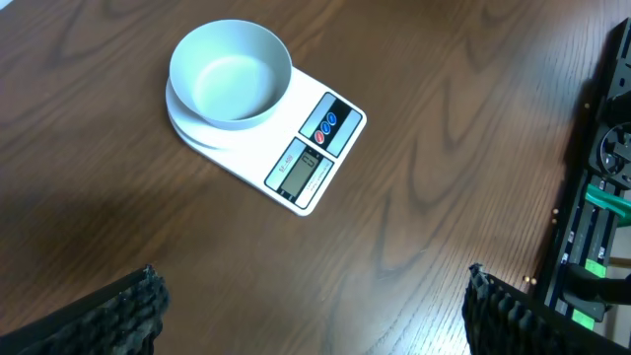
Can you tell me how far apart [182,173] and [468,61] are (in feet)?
1.38

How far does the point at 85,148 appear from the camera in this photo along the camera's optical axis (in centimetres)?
36.0

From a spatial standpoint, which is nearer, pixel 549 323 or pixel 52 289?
pixel 549 323

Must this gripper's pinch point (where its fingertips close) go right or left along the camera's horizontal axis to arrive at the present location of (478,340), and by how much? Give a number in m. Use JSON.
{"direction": "right", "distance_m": 0.047}

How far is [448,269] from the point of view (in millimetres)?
368

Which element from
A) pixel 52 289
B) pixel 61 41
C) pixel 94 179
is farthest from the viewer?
pixel 61 41

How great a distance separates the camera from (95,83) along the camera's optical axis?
0.39 m

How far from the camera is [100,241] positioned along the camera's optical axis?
33.3 cm

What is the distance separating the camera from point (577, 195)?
39.6 centimetres

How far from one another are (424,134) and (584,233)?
0.725ft

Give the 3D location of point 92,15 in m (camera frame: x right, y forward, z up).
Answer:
(-0.295, 0.413, 0.212)

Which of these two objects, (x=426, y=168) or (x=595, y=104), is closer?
(x=426, y=168)

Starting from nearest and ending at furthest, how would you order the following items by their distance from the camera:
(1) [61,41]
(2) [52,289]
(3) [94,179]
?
1. (2) [52,289]
2. (3) [94,179]
3. (1) [61,41]

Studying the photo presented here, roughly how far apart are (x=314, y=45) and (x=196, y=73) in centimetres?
17.0

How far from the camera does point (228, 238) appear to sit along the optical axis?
34.9 centimetres

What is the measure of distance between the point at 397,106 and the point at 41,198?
427 millimetres

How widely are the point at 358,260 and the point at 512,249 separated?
19.2 cm

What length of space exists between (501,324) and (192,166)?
349 millimetres

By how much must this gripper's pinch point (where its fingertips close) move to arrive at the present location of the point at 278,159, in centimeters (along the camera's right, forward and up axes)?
(-4.4, 26.6, 5.5)

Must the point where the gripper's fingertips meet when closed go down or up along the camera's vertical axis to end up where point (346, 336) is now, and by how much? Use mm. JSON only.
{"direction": "down", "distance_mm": 133}

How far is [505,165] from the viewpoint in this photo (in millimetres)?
419

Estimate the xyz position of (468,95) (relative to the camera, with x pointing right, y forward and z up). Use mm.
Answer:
(210, 446, 116)

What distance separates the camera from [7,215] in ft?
1.08

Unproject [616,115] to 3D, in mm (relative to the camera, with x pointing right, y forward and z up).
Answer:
(388, 412, 80)

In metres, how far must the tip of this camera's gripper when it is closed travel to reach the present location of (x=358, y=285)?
0.27

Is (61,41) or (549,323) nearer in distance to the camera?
(549,323)

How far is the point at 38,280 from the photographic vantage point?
31.6 centimetres
